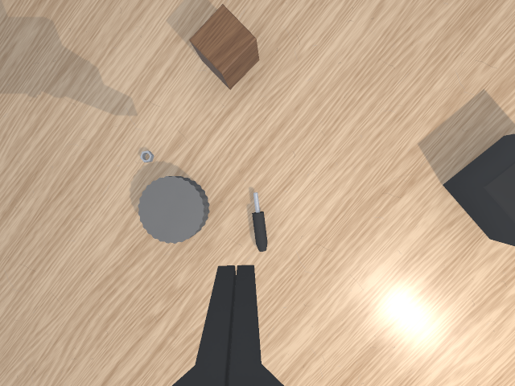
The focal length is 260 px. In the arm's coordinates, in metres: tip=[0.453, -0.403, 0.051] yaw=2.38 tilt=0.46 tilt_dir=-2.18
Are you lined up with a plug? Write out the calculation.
Plug: at (259, 226)
Going straight down, the gripper lands at: (256, 226)
Gap right in the picture ~ 0.002 m
Gap up in the picture ~ -0.001 m
Picture right, in the arm's axes = (cos(yaw), sin(yaw)) = (cos(2.38), sin(2.38)) = (-0.724, 0.690)
Picture up, in the arm's axes = (-sin(yaw), cos(yaw)) = (-0.690, -0.724)
Move = gap right * picture right + gap up * picture up = 0.002 * (-0.724, 0.690) + (-0.001) * (-0.690, -0.724) = (-0.001, 0.002) m
New position = tip + move = (0.453, -0.403) + (-0.001, 0.002) = (0.452, -0.401) m
Distance to move = sqrt((-0.001)**2 + 0.002**2) = 0.002 m
Lined up (within 0.02 m)? 0.002 < 0.02, so yes
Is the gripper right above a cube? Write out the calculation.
Cube: at (226, 47)
Going straight down, the gripper lands at: (256, 226)
Gap right in the picture ~ -0.017 m
Gap up in the picture ~ 0.140 m
Picture right, in the arm's axes = (cos(yaw), sin(yaw)) = (cos(2.38), sin(2.38)) = (-0.724, 0.690)
Picture up, in the arm's axes = (-sin(yaw), cos(yaw)) = (-0.690, -0.724)
Move = gap right * picture right + gap up * picture up = -0.017 * (-0.724, 0.690) + 0.140 * (-0.690, -0.724) = (-0.084, -0.113) m
New position = tip + move = (0.453, -0.403) + (-0.084, -0.113) = (0.369, -0.516) m
Distance to move = sqrt((-0.084)**2 + (-0.113)**2) = 0.141 m
Lined up (within 0.02 m)? 0.141 >= 0.02, so no
